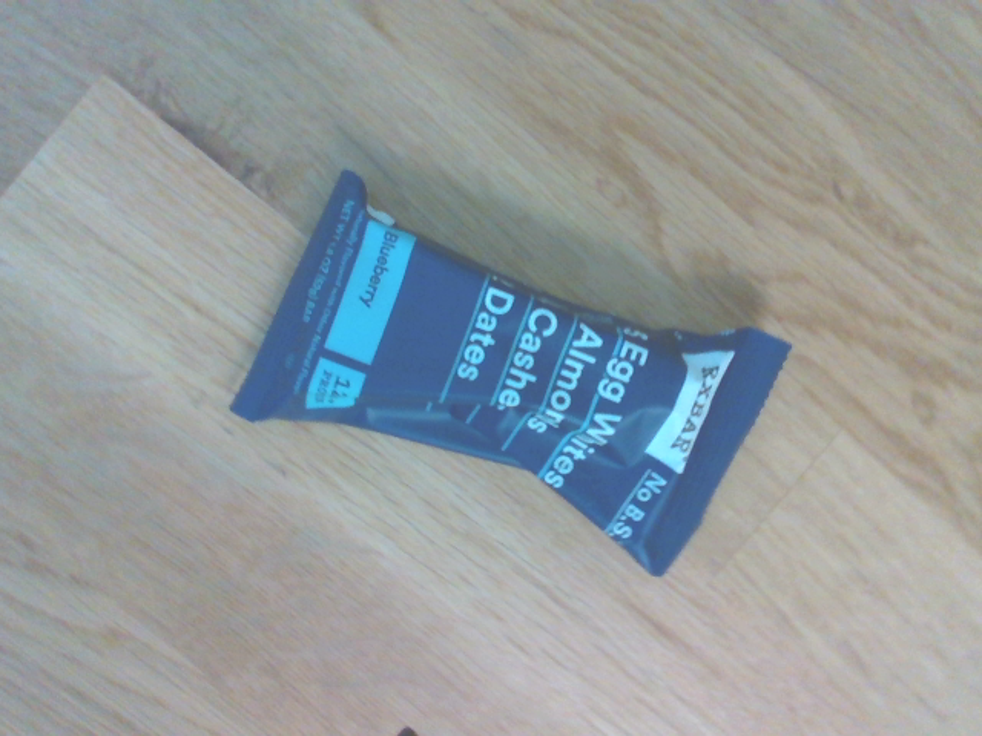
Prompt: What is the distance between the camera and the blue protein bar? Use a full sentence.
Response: Relative to the camera, the blue protein bar sits at a depth of 8.3 inches.

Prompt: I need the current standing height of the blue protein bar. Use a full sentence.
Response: As it sits, the blue protein bar is 1.0 inches tall.

